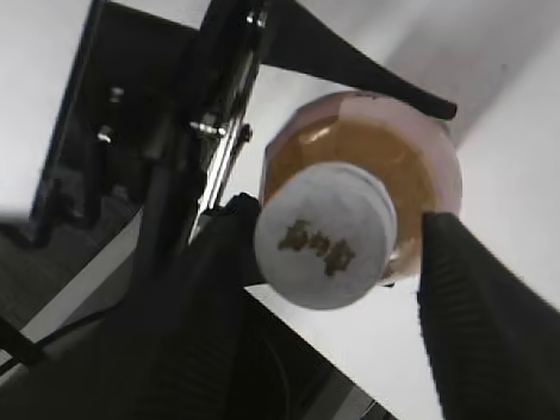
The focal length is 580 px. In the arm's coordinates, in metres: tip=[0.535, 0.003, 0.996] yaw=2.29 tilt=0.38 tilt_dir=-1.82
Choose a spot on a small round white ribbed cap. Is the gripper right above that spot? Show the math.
Small round white ribbed cap: pixel (327, 230)
Where the gripper would land: (330, 260)
Gap right in the picture ~ 0.000 m
Gap up in the picture ~ 0.006 m
Picture right, in the arm's axes = (cos(yaw), sin(yaw)) = (cos(2.29), sin(2.29)) = (-0.659, 0.752)
Picture up, in the arm's axes = (-sin(yaw), cos(yaw)) = (-0.752, -0.659)
Move = gap right * picture right + gap up * picture up = 0.000 * (-0.659, 0.752) + 0.006 * (-0.752, -0.659) = (-0.005, -0.004) m
Goal = tip + move = (0.535, 0.003) + (-0.005, -0.004) = (0.530, -0.001) m
Length of the move = sqrt((-0.005)**2 + (-0.004)**2) = 0.006 m
Lined up (within 0.02 m)? 0.006 < 0.02, so yes
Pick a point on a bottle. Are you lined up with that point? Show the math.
Bottle: pixel (398, 162)
Where the gripper would land: (330, 260)
Gap right in the picture ~ 0.011 m
Gap up in the picture ~ 0.016 m
Picture right, in the arm's axes = (cos(yaw), sin(yaw)) = (cos(2.29), sin(2.29)) = (-0.659, 0.752)
Picture up, in the arm's axes = (-sin(yaw), cos(yaw)) = (-0.752, -0.659)
Move = gap right * picture right + gap up * picture up = 0.011 * (-0.659, 0.752) + 0.016 * (-0.752, -0.659) = (-0.019, -0.002) m
Goal = tip + move = (0.535, 0.003) + (-0.019, -0.002) = (0.516, 0.001) m
Length of the move = sqrt((-0.019)**2 + (-0.002)**2) = 0.019 m
Lined up (within 0.02 m)? 0.019 < 0.02, so yes
